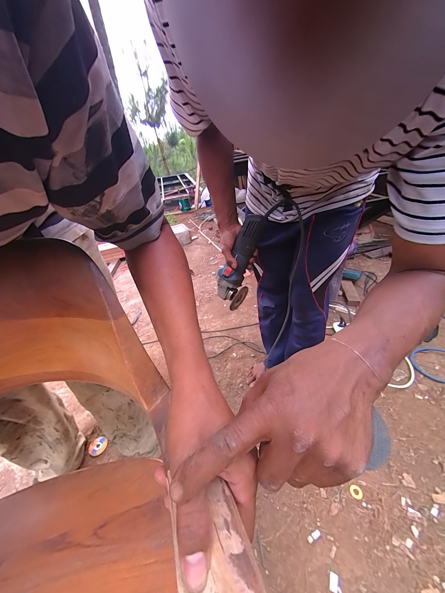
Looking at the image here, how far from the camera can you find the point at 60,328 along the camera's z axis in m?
0.27

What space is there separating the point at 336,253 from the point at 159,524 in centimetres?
65.9

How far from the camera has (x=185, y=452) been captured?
15.6cm

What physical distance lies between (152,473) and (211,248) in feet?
7.49

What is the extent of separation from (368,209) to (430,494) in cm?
204.3

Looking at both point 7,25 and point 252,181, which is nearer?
point 7,25

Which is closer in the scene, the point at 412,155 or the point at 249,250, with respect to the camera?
the point at 412,155

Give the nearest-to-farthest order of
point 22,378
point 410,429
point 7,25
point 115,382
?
1. point 7,25
2. point 115,382
3. point 22,378
4. point 410,429

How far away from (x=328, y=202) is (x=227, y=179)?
0.26 meters

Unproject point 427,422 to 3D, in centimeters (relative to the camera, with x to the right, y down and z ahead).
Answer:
(75.3, 46.3, 79.9)

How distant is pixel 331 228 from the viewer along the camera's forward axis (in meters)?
0.56

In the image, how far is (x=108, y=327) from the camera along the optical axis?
23.2 centimetres

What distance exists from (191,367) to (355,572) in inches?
30.91

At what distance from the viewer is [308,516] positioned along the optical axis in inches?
24.63

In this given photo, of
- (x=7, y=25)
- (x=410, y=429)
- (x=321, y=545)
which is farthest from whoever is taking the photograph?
(x=410, y=429)

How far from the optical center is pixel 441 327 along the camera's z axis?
1170mm

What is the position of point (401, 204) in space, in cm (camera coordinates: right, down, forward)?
(23.6, -12.2, 28.7)

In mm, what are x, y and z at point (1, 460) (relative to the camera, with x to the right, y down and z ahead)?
(-858, 635, 843)

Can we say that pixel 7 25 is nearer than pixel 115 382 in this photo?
Yes

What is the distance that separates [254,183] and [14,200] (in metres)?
0.61

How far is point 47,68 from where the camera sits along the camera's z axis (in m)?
0.13

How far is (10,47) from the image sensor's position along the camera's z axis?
0.11m

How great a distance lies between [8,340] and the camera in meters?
0.28
